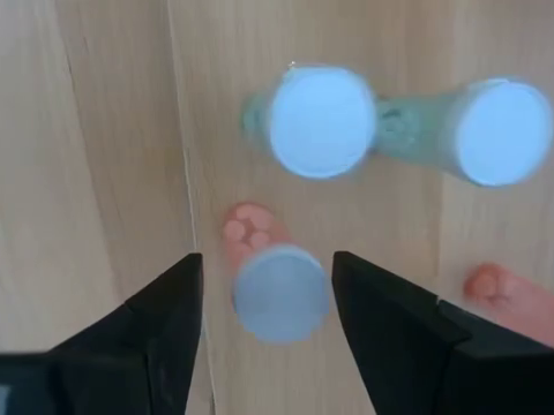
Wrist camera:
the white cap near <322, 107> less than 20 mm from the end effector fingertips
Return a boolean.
false
